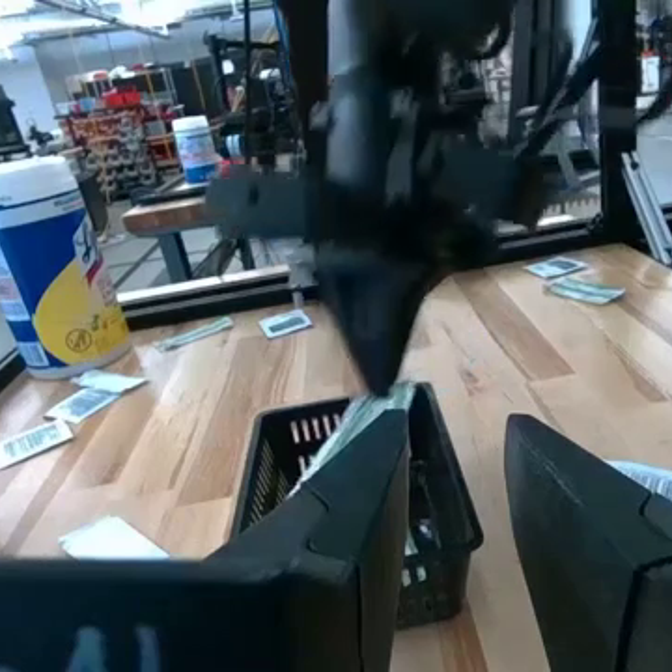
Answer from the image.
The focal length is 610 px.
Left or right: which way must the jaws travel to line up with the black basket near 290,432?
Left.
How much does the wrist need to advance for the fingertips to be even with the black basket near 290,432 in mm?
244 millimetres.
